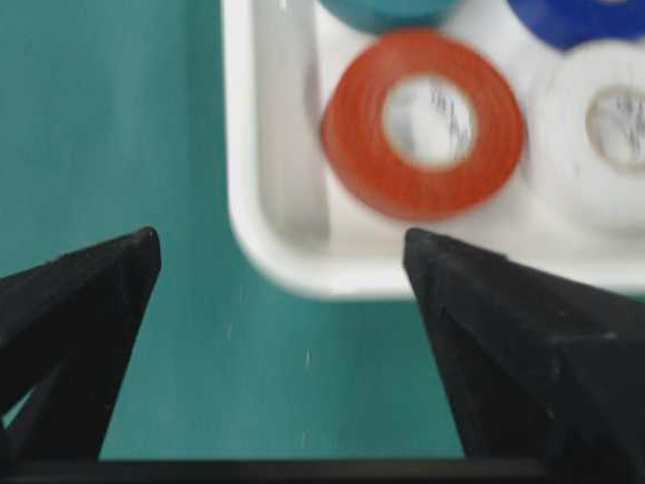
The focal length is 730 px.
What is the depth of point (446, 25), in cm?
29.9
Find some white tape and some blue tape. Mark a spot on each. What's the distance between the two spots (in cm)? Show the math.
White tape: pixel (585, 160), depth ≈ 28.9 cm
Blue tape: pixel (376, 0), depth ≈ 27.8 cm
Offset in the image plane ≈ 10.3 cm
Depth offset = 28.9 − 27.8 = 1.1 cm
Straight-line distance = √(offset in the image plane² + depth offset²) = √(10.3² + 1.1²) = 10.4 cm
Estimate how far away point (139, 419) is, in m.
0.247
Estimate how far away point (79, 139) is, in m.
0.266
